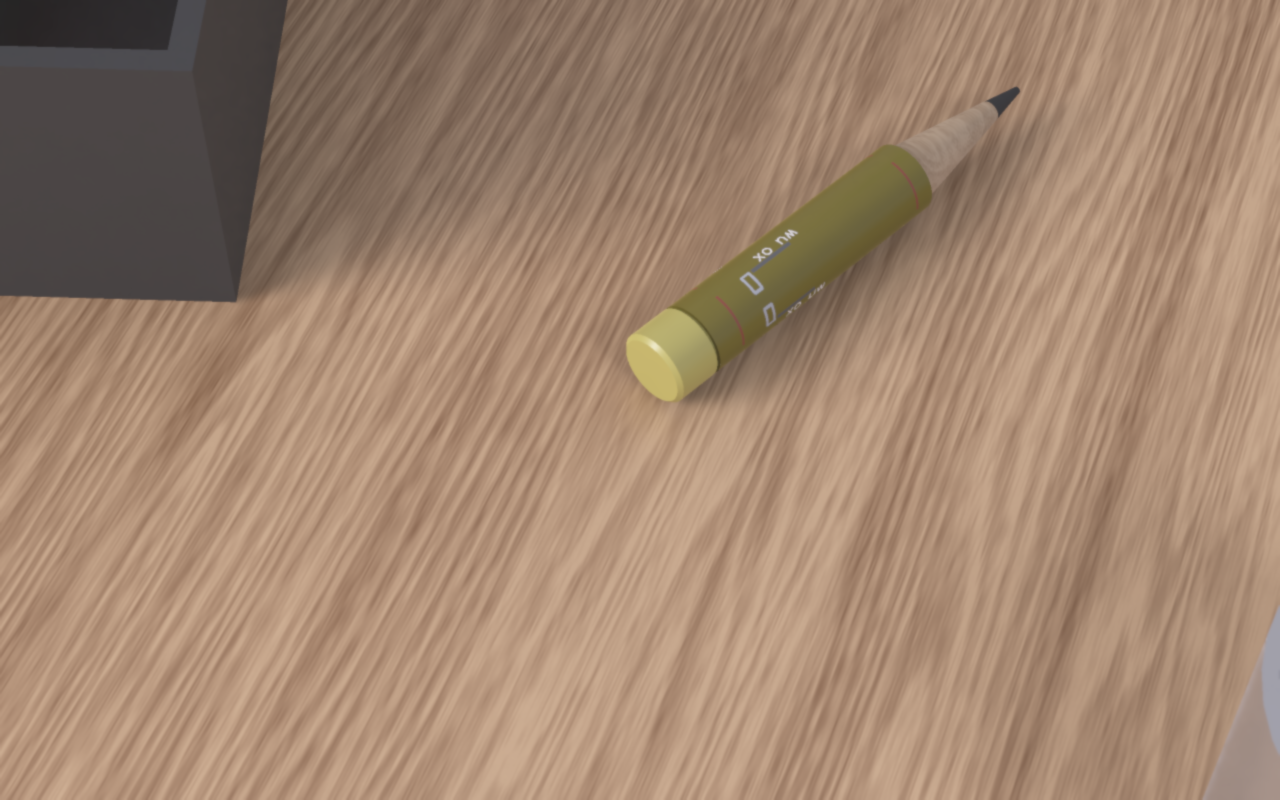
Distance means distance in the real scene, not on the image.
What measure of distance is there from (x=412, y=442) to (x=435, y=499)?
0.054 ft

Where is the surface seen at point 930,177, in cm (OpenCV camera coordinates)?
(6.9, -5.2, 57.6)

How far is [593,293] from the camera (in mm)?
571

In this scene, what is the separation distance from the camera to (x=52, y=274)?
0.562 metres

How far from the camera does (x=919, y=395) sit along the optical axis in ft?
1.815

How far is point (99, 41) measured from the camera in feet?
2.022

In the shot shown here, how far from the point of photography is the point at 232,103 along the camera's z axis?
21.89 inches

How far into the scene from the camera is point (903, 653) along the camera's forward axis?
1.678ft

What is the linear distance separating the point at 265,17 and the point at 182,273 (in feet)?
0.247

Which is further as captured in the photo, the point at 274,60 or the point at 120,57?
the point at 274,60

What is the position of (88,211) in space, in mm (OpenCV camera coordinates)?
(-123, -42, 545)

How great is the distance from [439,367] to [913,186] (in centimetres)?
11.9

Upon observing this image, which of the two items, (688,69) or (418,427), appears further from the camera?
(688,69)

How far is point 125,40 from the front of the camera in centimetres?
61.7

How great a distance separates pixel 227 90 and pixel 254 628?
12.3cm

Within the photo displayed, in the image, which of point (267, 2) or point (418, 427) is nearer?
point (418, 427)

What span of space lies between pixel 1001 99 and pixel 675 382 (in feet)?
0.391

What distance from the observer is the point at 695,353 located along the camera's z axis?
540 mm

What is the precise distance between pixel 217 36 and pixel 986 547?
201mm

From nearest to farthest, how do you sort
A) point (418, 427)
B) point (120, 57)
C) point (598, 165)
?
point (120, 57)
point (418, 427)
point (598, 165)

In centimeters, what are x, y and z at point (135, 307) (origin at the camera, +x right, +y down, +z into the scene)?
(-11.7, -2.1, 56.7)

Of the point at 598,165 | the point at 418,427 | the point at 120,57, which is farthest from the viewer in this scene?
the point at 598,165

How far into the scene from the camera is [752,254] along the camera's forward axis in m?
0.555
